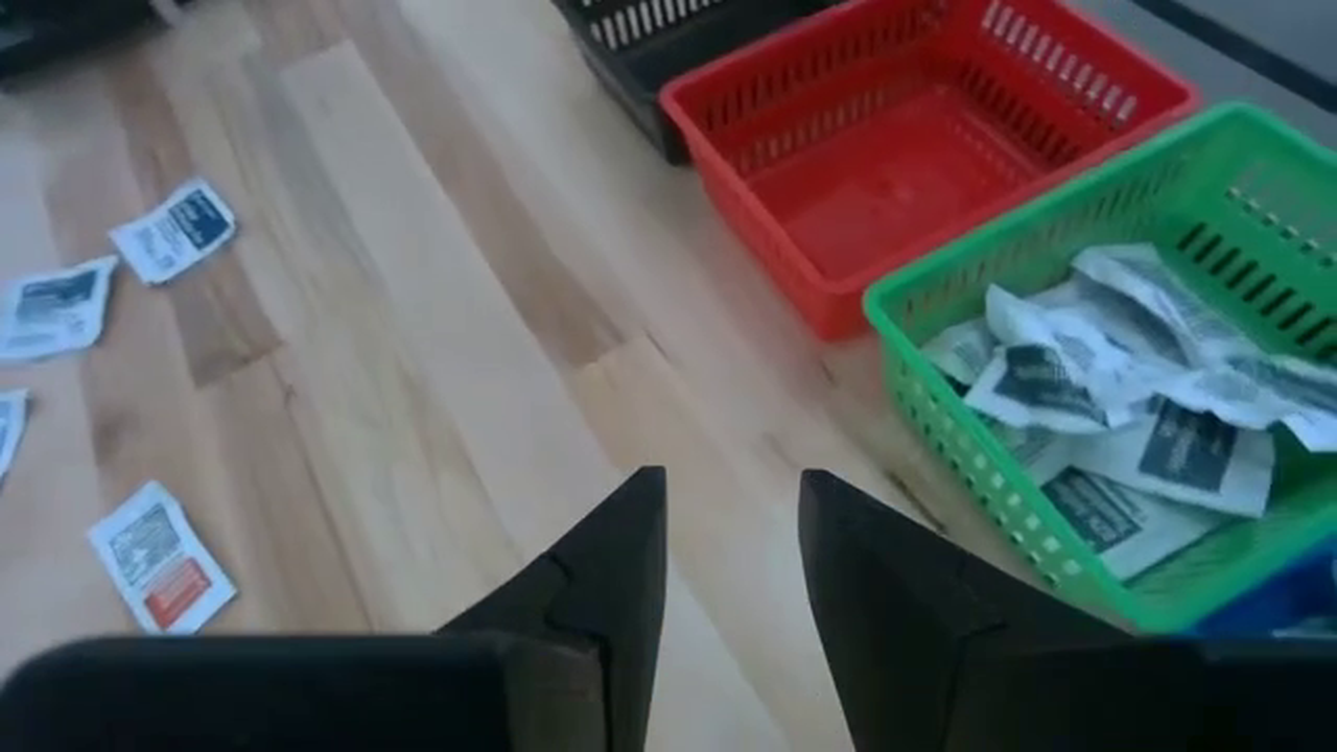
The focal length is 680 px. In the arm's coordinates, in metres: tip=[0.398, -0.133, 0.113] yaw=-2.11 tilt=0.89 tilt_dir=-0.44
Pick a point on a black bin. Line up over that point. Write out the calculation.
Black bin: pixel (648, 40)
Where the gripper would land: (745, 629)
Error right in the picture ≈ -0.035 m
Error up in the picture ≈ 0.284 m
Picture right, in the arm's axes = (cos(yaw), sin(yaw)) = (cos(-2.11), sin(-2.11)) = (-0.513, -0.858)
Picture up, in the arm's axes = (-sin(yaw), cos(yaw)) = (0.858, -0.513)
Move = error right × picture right + error up × picture up = -0.035 × (-0.513, -0.858) + 0.284 × (0.858, -0.513) = (0.262, -0.116) m
New position = tip + move = (0.398, -0.133) + (0.262, -0.116) = (0.660, -0.249) m
Length of the move = √(0.262² + (-0.116)²) = 0.287 m
Lined up before moving (within 0.02 m)? 0.287 ≥ 0.02, so no
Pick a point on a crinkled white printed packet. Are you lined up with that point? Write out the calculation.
Crinkled white printed packet: pixel (53, 320)
Where the gripper would land: (745, 629)
Error right in the picture ≈ -0.306 m
Error up in the picture ≈ 0.136 m
Picture right, in the arm's axes = (cos(yaw), sin(yaw)) = (cos(-2.11), sin(-2.11)) = (-0.513, -0.858)
Picture up, in the arm's axes = (-sin(yaw), cos(yaw)) = (0.858, -0.513)
Move = error right × picture right + error up × picture up = -0.306 × (-0.513, -0.858) + 0.136 × (0.858, -0.513) = (0.274, 0.193) m
New position = tip + move = (0.398, -0.133) + (0.274, 0.193) = (0.672, 0.060) m
Length of the move = √(0.274² + 0.193²) = 0.335 m
Lined up (within 0.02 m)? 0.335 ≥ 0.02, so no
